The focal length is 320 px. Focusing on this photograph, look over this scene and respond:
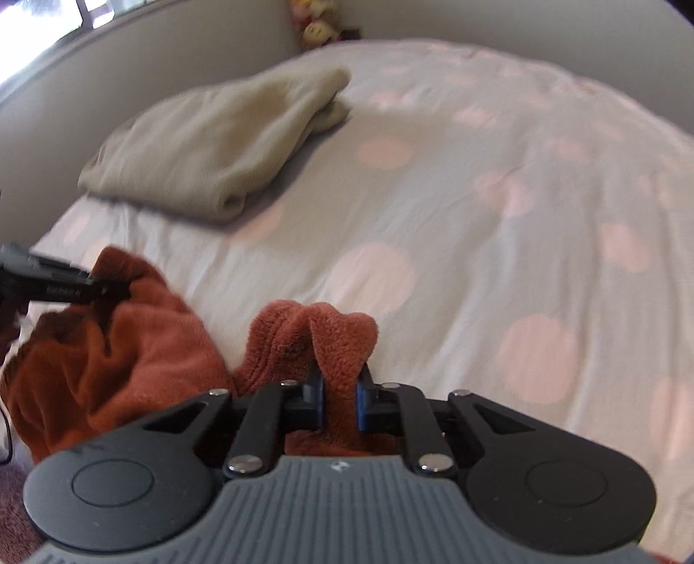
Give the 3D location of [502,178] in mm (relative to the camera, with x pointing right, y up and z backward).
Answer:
(184, 129, -324)

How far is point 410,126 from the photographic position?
41.6 cm

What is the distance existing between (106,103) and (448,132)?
1.39 meters

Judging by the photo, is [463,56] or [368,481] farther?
[463,56]

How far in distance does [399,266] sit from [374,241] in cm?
3.6

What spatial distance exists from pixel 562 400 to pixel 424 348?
4.49 inches

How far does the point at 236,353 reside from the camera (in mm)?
252

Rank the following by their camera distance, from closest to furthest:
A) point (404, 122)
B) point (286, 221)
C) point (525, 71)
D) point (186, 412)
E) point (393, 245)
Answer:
1. point (186, 412)
2. point (393, 245)
3. point (286, 221)
4. point (404, 122)
5. point (525, 71)

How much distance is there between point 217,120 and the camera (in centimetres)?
36.7

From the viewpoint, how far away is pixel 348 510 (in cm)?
4.5

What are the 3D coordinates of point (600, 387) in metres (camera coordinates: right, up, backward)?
(0.197, -0.072, -0.182)

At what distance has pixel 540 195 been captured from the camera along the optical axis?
0.990 ft

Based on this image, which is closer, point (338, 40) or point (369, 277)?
point (369, 277)

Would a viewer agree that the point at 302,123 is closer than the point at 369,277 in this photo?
No

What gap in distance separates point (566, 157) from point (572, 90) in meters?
0.37

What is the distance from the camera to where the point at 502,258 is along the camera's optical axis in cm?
26.3

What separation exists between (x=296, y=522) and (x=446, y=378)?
19.2 centimetres

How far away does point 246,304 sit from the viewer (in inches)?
10.99

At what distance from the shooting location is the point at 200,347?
197 mm

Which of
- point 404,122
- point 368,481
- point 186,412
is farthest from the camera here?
point 404,122

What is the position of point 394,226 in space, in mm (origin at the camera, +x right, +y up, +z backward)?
(51, 63, -304)

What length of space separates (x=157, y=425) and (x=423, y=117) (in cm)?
49.4

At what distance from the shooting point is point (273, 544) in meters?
0.04
